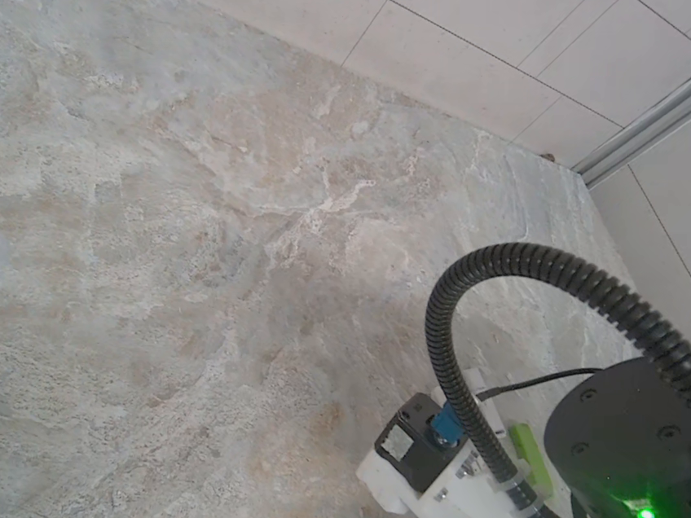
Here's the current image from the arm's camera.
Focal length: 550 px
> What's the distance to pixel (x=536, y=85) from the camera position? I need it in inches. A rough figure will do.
29in
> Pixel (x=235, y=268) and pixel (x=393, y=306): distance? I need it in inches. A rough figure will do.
6in
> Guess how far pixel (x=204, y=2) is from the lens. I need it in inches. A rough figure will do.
20in
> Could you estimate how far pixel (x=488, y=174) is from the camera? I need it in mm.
681mm
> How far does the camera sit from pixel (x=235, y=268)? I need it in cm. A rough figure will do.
37cm
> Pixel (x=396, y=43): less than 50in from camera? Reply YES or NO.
YES
